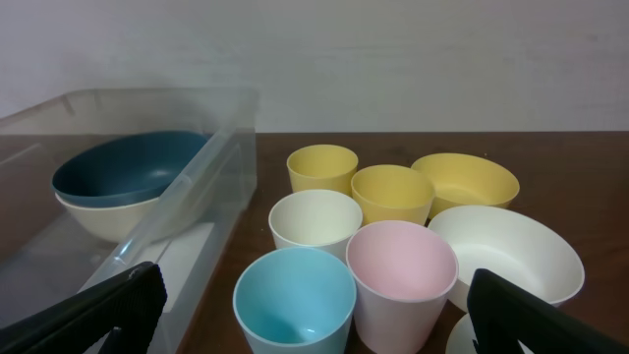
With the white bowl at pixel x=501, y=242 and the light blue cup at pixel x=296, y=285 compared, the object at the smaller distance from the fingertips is the light blue cup.
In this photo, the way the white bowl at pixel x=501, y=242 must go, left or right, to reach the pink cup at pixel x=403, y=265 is left.
